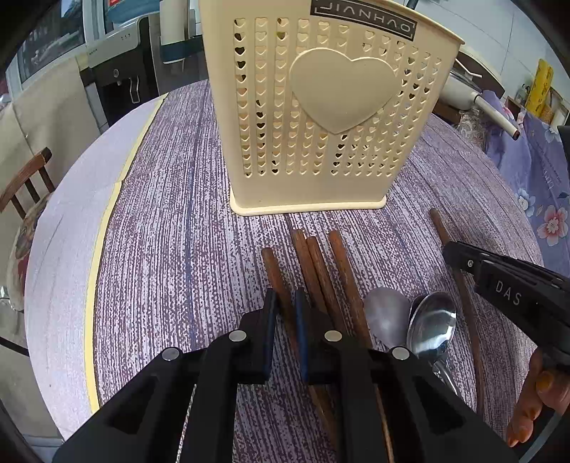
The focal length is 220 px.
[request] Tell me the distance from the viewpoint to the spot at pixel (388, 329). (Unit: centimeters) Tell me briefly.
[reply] Estimated at 12.0 cm.
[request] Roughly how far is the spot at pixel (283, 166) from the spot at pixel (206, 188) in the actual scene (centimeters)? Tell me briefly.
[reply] Approximately 8.3 cm.
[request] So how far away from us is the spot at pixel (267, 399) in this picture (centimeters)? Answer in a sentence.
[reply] Its depth is about 9.6 cm.
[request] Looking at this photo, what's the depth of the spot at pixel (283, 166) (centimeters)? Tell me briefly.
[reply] 13.2 cm.
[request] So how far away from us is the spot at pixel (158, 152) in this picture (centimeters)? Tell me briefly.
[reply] About 21.1 cm.
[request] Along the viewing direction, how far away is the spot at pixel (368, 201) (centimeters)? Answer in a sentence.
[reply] The depth is 17.2 cm.
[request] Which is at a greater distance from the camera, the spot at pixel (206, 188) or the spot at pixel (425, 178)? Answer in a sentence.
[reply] The spot at pixel (425, 178) is more distant.
